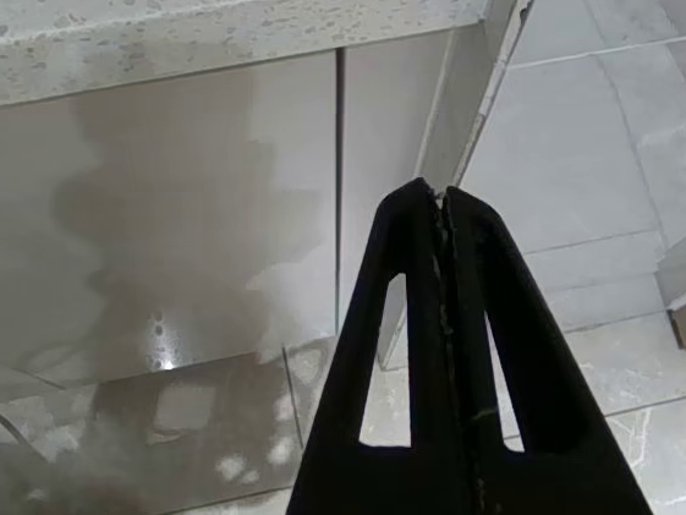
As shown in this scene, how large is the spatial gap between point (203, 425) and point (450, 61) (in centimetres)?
71.2

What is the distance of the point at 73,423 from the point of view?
0.997 metres

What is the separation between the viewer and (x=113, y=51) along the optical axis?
278mm

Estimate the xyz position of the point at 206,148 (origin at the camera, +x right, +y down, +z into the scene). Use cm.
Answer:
(-6.9, -5.5, 39.7)

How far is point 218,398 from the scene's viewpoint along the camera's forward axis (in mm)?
983

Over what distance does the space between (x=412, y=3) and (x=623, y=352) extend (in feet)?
2.691

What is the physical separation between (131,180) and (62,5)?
0.520 ft

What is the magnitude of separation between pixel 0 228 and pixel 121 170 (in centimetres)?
9.4

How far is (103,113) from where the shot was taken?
0.345 meters

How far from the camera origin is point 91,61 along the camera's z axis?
28.0cm

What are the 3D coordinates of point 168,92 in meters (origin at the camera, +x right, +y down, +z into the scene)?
(-0.075, -0.071, 0.338)

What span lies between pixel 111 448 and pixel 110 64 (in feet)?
2.549

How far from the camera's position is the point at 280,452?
0.952 m

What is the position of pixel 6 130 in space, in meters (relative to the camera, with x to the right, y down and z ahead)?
(-0.146, -0.055, 0.343)

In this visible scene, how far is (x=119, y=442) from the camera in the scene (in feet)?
3.201

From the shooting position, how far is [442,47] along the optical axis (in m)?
0.343

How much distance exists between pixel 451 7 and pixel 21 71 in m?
0.157

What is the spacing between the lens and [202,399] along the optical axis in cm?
98.5
